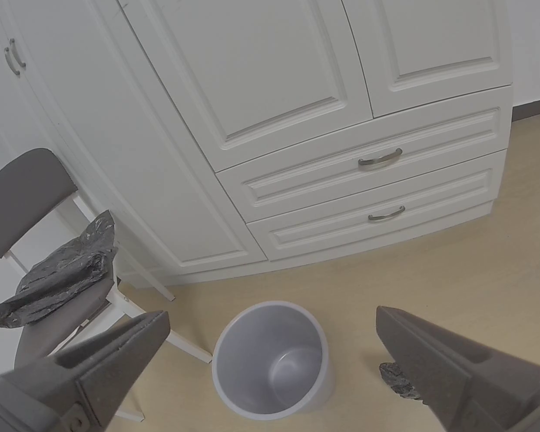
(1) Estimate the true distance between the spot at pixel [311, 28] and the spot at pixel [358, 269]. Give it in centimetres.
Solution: About 67.0 cm
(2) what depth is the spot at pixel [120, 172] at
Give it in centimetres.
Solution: About 57.0 cm
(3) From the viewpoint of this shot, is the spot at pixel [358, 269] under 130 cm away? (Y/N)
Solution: Y
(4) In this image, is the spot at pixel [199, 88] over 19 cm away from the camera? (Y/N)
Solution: Y
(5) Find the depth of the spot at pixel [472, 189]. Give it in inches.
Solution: About 20.6 in
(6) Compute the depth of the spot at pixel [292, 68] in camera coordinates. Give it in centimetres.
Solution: About 38.4 cm
